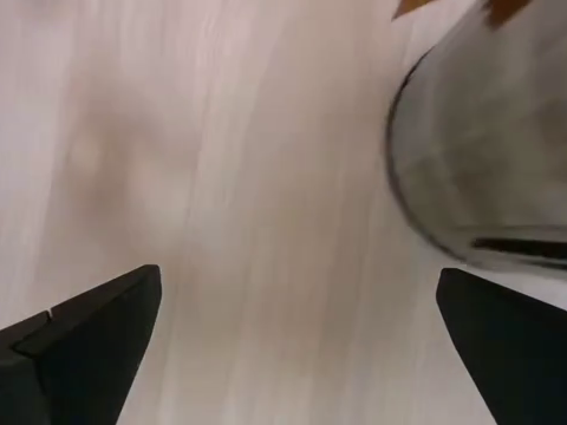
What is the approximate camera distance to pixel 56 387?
0.06 meters

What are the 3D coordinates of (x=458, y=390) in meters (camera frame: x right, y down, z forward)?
(0.057, 0.058, 0.126)

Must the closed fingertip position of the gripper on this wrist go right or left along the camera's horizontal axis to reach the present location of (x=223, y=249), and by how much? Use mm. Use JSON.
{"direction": "left", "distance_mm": 24}

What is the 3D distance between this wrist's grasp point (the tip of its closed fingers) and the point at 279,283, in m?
0.02

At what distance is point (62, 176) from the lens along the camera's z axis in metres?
0.13

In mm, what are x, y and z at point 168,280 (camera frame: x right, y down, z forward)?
(-38, 23, 125)

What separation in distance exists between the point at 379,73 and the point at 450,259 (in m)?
0.07

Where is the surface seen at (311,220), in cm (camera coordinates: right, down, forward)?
(0.9, 0.3, 12.7)

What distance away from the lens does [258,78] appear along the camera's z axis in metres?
0.13

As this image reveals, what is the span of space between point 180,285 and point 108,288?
40 millimetres

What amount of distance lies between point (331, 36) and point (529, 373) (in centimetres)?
11.1

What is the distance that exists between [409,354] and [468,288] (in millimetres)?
42

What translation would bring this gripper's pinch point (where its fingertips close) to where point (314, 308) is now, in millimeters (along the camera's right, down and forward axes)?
(6, 11, 16)

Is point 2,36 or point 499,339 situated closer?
point 499,339

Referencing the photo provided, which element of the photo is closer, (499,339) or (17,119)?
(499,339)

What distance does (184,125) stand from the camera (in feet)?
0.42

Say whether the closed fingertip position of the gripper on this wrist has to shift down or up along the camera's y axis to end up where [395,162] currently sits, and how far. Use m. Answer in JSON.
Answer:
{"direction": "up", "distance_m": 0.037}

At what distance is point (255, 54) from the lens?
0.13 meters

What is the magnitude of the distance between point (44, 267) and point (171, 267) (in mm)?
44

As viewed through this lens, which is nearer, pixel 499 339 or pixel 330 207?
pixel 499 339

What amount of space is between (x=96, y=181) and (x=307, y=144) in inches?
2.85

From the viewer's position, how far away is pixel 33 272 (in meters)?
0.12

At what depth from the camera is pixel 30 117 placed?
0.415 feet

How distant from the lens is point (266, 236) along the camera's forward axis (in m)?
0.13

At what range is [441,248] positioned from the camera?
12.8 cm
